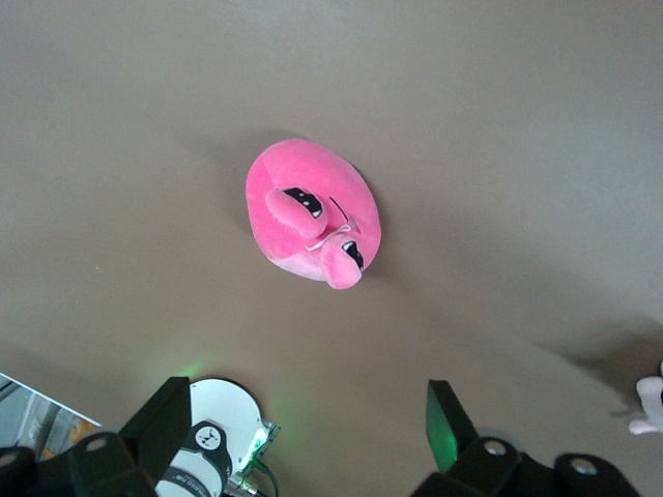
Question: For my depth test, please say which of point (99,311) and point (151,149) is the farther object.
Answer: Looks like point (99,311).

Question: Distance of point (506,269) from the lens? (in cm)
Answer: It's 54.4 centimetres away.

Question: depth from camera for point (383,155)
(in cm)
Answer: I'd say 51.2 centimetres.

